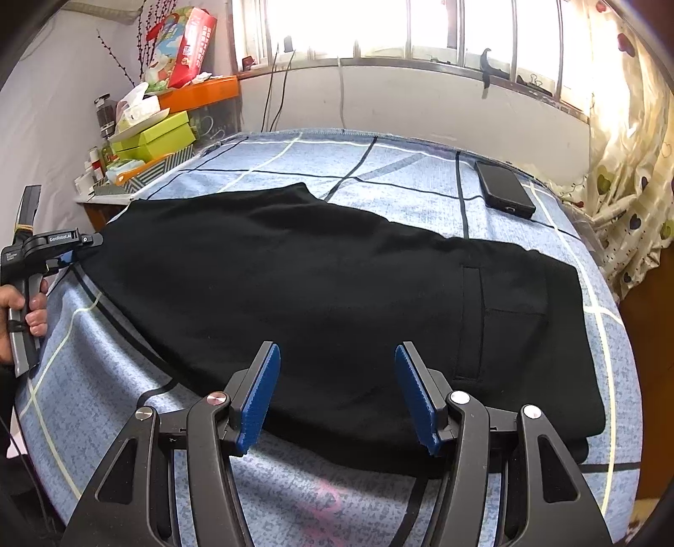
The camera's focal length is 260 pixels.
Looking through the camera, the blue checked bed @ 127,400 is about 5 in away.
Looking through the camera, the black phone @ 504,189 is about 12 in away.
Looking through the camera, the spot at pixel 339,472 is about 4 in away.
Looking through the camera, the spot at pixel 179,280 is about 8 in away.
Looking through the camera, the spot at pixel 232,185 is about 14 in away.
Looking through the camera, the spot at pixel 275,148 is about 18 in away.
